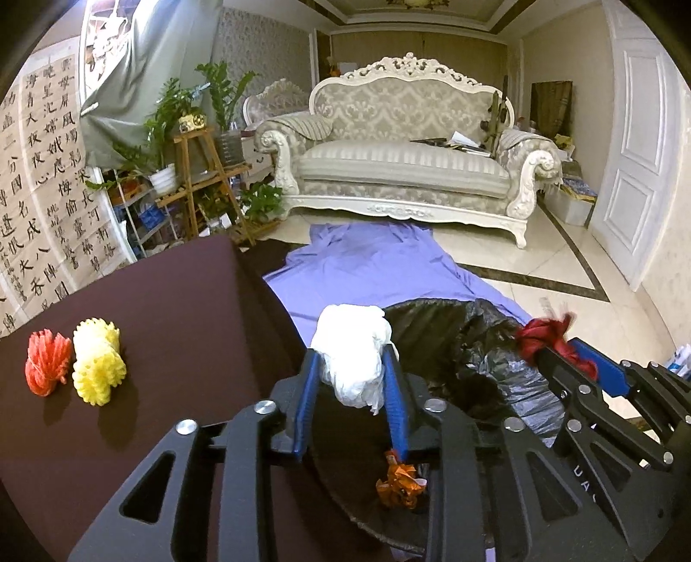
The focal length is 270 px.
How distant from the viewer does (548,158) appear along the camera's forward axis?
1.001 metres

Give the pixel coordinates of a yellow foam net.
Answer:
(98, 368)

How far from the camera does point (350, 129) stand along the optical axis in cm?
176.0

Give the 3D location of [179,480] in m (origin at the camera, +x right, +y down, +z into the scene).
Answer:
(-0.040, 0.045, 0.041)

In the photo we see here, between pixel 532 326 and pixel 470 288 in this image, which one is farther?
pixel 470 288

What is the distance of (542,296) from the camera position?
3.500 feet

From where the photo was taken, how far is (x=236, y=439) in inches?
2.32

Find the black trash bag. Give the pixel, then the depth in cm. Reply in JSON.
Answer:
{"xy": [497, 346], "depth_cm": 27.9}

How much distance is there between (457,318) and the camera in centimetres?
30.1

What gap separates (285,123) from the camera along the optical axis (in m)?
1.347

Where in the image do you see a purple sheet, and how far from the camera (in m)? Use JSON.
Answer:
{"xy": [380, 260], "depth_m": 1.313}

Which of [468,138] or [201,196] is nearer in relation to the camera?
[201,196]

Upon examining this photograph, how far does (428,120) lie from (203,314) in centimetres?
198.3

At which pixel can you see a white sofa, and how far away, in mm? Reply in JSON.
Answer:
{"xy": [406, 169], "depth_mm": 1299}

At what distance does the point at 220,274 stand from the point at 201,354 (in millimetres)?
104

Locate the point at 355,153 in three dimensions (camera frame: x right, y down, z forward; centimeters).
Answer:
(3.6, -77.9, 135.5)

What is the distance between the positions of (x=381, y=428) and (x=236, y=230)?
1.435 m

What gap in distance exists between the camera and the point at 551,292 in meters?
1.086

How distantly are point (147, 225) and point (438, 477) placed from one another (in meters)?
1.705

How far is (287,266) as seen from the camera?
131.5 centimetres

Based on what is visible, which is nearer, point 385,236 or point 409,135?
point 385,236

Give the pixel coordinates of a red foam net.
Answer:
(46,363)

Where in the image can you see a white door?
[635,173]
